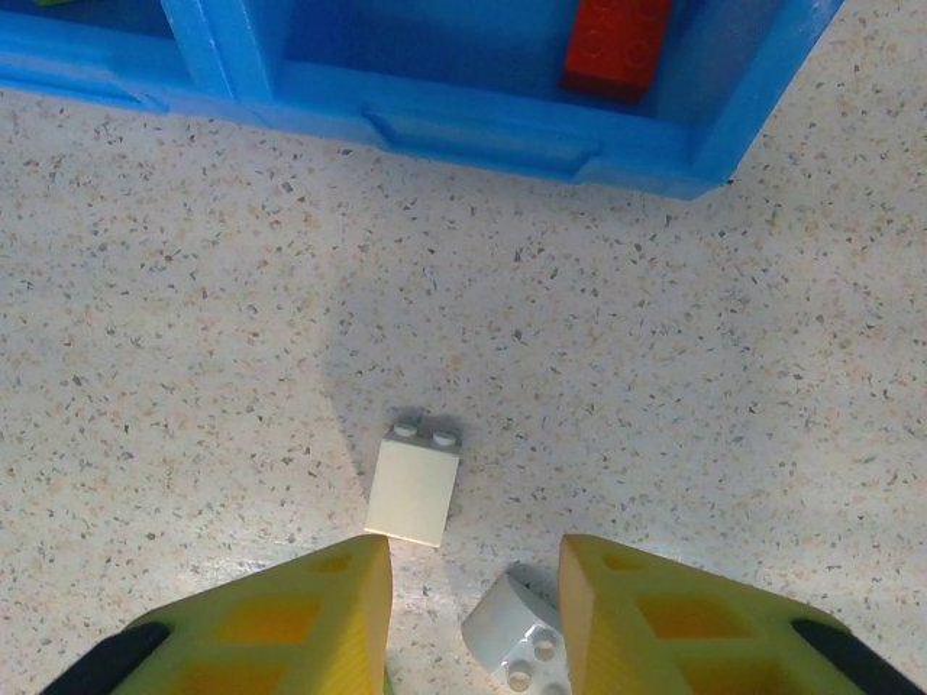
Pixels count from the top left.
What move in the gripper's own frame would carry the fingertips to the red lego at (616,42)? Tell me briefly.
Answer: 2.0 in right, 3.3 in up and 6.2 in forward, gripper frame.
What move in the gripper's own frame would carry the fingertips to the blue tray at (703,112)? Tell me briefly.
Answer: 2.6 in right, 2.5 in up and 4.3 in forward, gripper frame.
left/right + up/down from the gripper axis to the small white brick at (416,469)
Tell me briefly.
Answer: Move the gripper 0.8 in left and 2.6 in down.
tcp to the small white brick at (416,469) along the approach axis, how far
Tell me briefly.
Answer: 4.3 in more.
